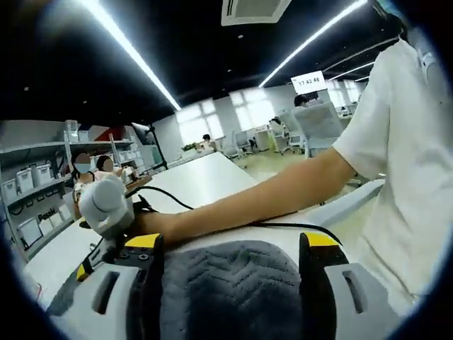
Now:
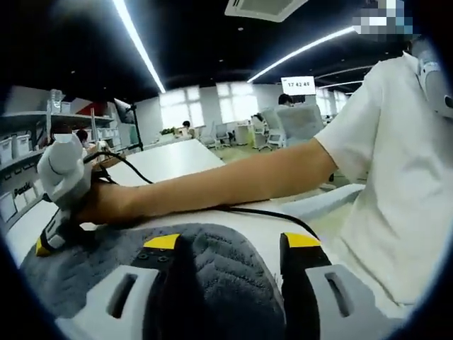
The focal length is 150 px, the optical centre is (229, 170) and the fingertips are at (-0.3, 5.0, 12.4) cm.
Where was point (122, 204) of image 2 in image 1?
[166, 229]
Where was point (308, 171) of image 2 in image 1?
[329, 180]
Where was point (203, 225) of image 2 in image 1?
[244, 243]
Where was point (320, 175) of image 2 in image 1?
[340, 182]
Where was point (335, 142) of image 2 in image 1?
[351, 149]
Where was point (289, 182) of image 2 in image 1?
[312, 193]
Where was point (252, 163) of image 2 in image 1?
[279, 180]
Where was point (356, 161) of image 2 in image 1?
[372, 163]
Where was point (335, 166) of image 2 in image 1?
[353, 170]
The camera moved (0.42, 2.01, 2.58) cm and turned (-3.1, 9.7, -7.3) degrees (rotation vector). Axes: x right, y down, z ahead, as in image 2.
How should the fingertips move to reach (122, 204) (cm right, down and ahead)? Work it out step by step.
In image 1: (166, 229)
Lens distortion: too large to triangulate
Depth by eye ≈ 15.2 cm
Right of the camera ≈ -13.6 cm
Down from the camera ≈ 4.4 cm
From the fingertips = (right, down, depth) - fingertips = (-13.6, 4.4, 15.2) - (-0.3, 5.0, 12.4) = (-13.3, -0.6, 2.8) cm
Between the fingers? no
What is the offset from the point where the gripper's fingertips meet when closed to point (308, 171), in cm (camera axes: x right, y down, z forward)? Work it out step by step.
In image 1: (329, 180)
Lens distortion: too large to triangulate
Depth by eye ≈ 19.5 cm
Right of the camera ≈ 11.5 cm
Down from the camera ≈ 0.3 cm
From the fingertips = (right, down, depth) - fingertips = (11.5, 0.3, 19.5) - (-0.3, 5.0, 12.4) = (11.8, -4.7, 7.1) cm
Between the fingers? no
